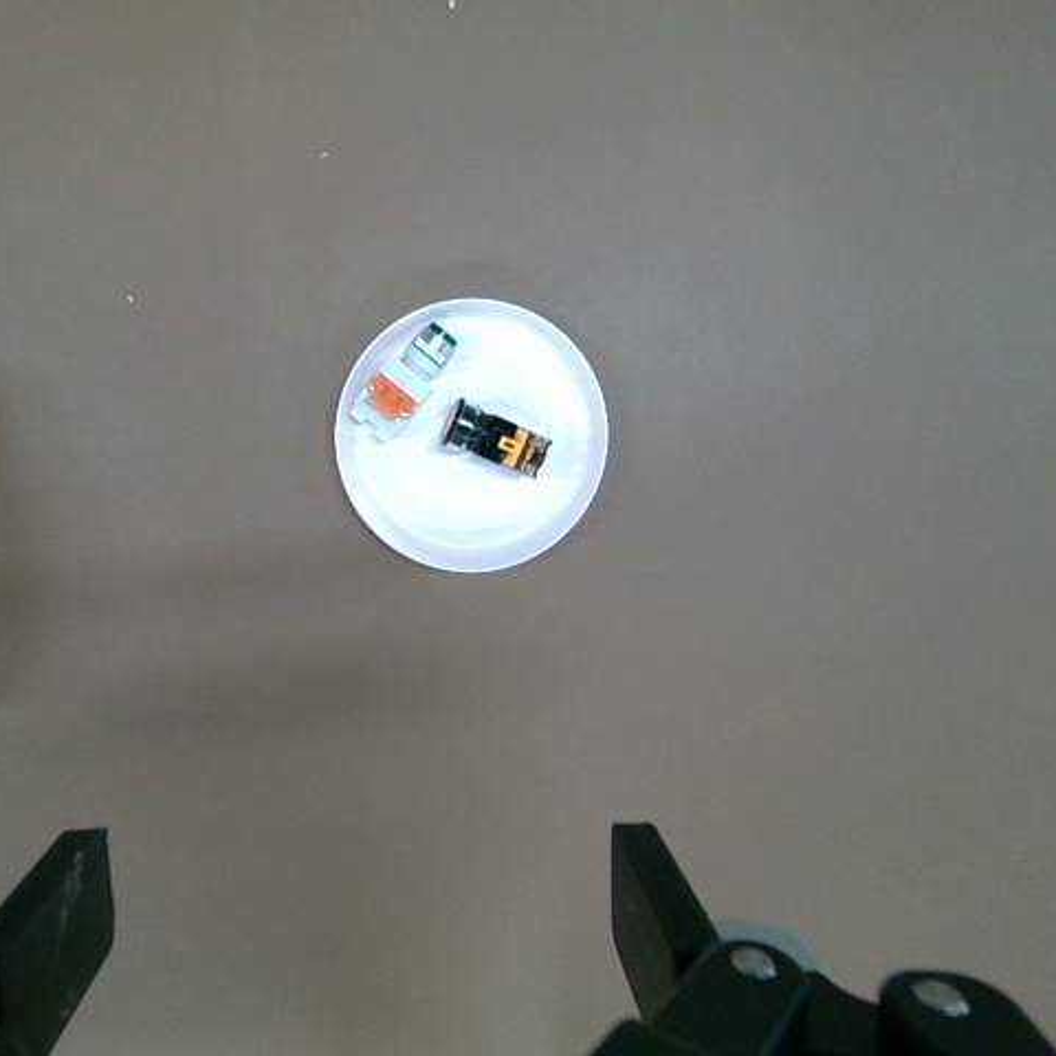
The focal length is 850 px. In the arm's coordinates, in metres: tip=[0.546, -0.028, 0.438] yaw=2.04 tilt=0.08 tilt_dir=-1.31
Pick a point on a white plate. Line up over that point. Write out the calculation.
White plate: pixel (456, 515)
Where the gripper would land: (441, 554)
Gap right in the image ~ 0.011 m
Gap up in the image ~ 0.026 m
Image right, in the arm's axes = (cos(yaw), sin(yaw)) = (cos(2.04), sin(2.04)) = (-0.452, 0.892)
Image up, in the arm's axes = (-sin(yaw), cos(yaw)) = (-0.892, -0.452)
Move = gap right * image right + gap up * image up = 0.011 * (-0.452, 0.892) + 0.026 * (-0.892, -0.452) = (-0.028, -0.002) m
Goal = tip + move = (0.546, -0.028) + (-0.028, -0.002) = (0.518, -0.030) m
Length of the move = sqrt((-0.028)**2 + (-0.002)**2) = 0.028 m
Lined up to begin with (within 0.02 m)? 0.028 >= 0.02, so no
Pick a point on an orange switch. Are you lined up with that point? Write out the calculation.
Orange switch: pixel (394, 397)
Where the gripper would land: (441, 554)
Gap right in the image ~ -0.029 m
Gap up in the image ~ 0.108 m
Image right, in the arm's axes = (cos(yaw), sin(yaw)) = (cos(2.04), sin(2.04)) = (-0.452, 0.892)
Image up, in the arm's axes = (-sin(yaw), cos(yaw)) = (-0.892, -0.452)
Move = gap right * image right + gap up * image up = -0.029 * (-0.452, 0.892) + 0.108 * (-0.892, -0.452) = (-0.083, -0.075) m
Goal = tip + move = (0.546, -0.028) + (-0.083, -0.075) = (0.463, -0.103) m
Length of the move = sqrt((-0.083)**2 + (-0.075)**2) = 0.112 m
Lined up (within 0.02 m)? 0.112 >= 0.02, so no
